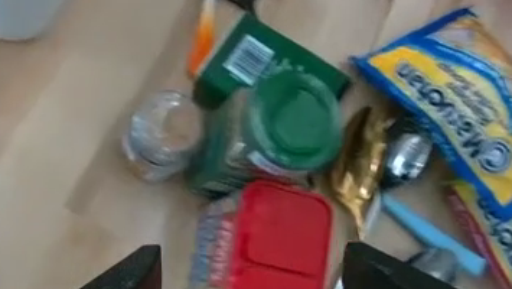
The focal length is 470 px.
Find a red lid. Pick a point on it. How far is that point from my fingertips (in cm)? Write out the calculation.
Where the fingertips would meet: at (256, 263), depth ≈ 11.0 cm
Red lid: at (277, 265), depth ≈ 21.0 cm
Ahead = object depth - fingertip depth = 21.0 - 11.0 = 10.0 cm
Right of the fingertips ≈ 1.9 cm
Down from the fingertips ≈ 1.9 cm
Total distance = √(ahead² + right² + down²) = √(10.0² + 1.9² + 1.9²) = 10.4 cm
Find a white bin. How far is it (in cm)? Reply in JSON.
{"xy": [9, 2], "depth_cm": 22.4}
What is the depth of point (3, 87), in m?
0.267
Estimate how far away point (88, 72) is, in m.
0.283
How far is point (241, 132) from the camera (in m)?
0.199
